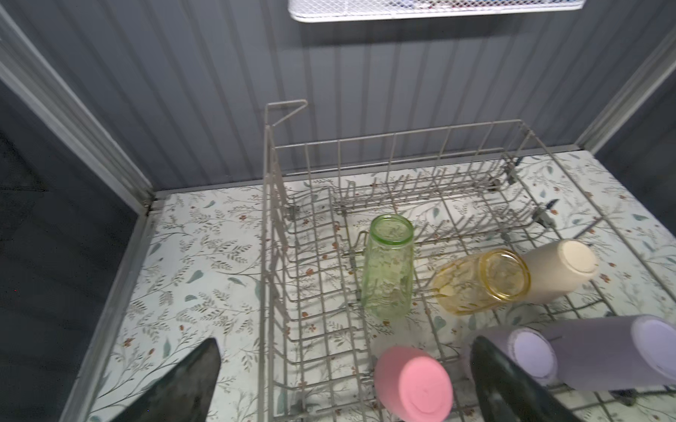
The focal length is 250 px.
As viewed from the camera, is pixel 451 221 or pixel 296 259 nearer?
pixel 296 259

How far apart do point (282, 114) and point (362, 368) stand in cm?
47.4

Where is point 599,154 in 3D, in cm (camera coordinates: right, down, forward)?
(73.5, -15.0, 68.3)

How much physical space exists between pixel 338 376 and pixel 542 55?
0.69 metres

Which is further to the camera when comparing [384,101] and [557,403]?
[384,101]

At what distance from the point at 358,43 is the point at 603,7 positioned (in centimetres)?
45.8

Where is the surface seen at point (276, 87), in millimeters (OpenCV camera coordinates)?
(-120, -225, 494)

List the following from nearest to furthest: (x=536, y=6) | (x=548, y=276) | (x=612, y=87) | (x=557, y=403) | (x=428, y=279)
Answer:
(x=557, y=403), (x=536, y=6), (x=548, y=276), (x=428, y=279), (x=612, y=87)

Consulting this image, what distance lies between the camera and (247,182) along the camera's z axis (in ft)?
2.06

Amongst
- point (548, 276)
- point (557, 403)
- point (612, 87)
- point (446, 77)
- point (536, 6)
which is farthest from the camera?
point (612, 87)

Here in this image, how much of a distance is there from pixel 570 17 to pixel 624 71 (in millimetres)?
244

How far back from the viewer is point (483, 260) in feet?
1.01

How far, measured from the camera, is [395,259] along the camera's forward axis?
334 mm

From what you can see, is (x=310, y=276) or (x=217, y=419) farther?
(x=310, y=276)

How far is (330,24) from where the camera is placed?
0.42 m

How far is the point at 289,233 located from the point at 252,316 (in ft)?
0.55

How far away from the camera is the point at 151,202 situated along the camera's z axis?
63.7 cm

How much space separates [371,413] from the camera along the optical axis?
37.0 cm

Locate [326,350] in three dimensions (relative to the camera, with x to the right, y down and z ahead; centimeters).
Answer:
(-1.7, 21.5, 41.8)

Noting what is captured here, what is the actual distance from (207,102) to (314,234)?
0.32m

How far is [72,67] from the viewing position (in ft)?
1.41

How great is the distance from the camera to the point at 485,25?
0.45 meters

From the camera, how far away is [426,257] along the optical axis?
50.7 cm
